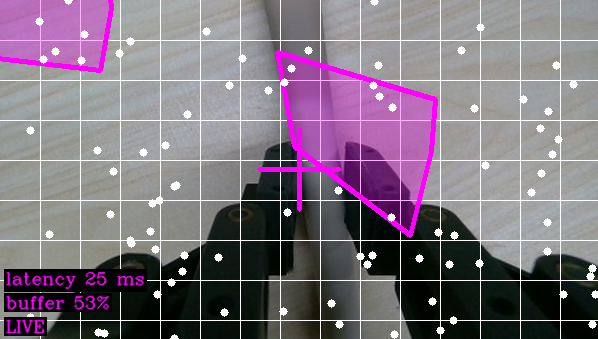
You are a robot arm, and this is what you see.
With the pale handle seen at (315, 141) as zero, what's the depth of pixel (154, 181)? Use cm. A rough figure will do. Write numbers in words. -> two centimetres
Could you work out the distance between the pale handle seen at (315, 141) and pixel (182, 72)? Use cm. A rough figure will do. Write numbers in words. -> seven centimetres
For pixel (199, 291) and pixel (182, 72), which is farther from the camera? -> pixel (182, 72)
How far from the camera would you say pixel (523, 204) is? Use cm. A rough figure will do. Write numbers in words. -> twelve centimetres
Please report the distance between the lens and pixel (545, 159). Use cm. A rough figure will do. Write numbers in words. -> twelve centimetres
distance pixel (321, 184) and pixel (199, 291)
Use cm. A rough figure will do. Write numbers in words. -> five centimetres
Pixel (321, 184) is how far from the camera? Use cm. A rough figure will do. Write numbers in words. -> ten centimetres
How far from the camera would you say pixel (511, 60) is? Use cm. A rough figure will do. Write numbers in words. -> twelve centimetres
